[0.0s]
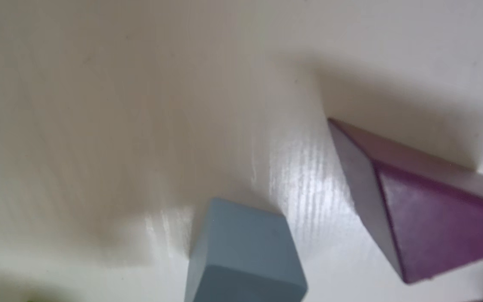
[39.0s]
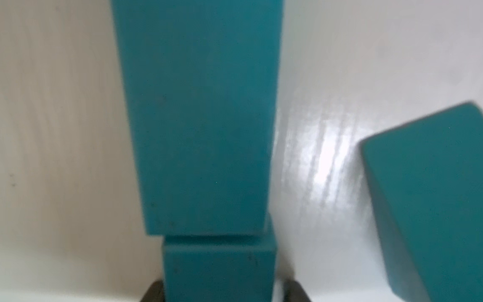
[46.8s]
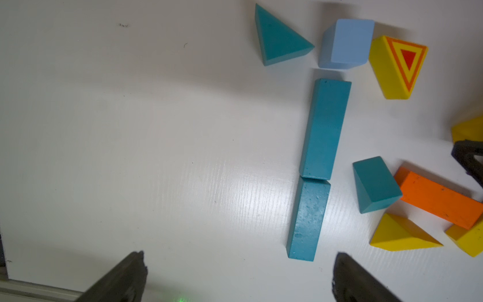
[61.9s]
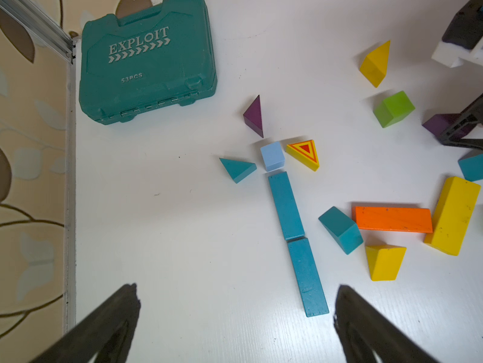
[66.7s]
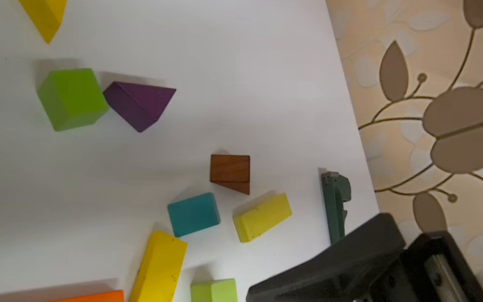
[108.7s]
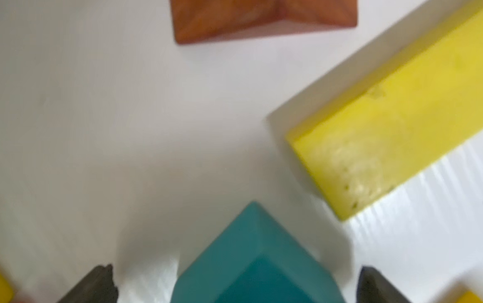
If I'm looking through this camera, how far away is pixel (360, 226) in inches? 4.1 inches
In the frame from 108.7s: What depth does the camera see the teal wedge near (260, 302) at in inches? 3.0 inches
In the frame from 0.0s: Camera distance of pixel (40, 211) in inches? 3.8 inches
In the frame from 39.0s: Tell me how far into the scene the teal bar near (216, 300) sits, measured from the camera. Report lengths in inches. 3.1 inches
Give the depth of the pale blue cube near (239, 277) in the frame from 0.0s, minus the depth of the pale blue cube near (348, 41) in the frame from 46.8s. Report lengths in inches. -3.1 inches
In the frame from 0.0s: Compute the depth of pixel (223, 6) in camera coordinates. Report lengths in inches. 3.0 inches
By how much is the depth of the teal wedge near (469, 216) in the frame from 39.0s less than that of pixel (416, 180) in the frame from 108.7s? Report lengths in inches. 1.2 inches
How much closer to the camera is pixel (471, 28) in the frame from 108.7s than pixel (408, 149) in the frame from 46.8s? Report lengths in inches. 5.0 inches
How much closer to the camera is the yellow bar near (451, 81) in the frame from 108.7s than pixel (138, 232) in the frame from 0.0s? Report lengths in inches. 0.9 inches
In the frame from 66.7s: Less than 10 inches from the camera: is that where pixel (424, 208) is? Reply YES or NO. NO
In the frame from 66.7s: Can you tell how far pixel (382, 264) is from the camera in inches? 6.5 inches
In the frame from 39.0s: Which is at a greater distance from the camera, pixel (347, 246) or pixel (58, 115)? pixel (347, 246)
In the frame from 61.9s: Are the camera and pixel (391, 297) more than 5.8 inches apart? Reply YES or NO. YES
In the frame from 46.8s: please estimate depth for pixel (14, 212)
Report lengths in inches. 9.4 inches
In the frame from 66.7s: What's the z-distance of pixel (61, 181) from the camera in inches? 9.5 inches
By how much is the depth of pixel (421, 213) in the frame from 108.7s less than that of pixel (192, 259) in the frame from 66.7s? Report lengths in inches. 7.7 inches
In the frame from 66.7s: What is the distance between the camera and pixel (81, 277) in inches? 9.1 inches
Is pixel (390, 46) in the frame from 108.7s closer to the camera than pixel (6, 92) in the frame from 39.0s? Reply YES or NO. NO
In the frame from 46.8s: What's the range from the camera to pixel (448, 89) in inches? 7.4 inches
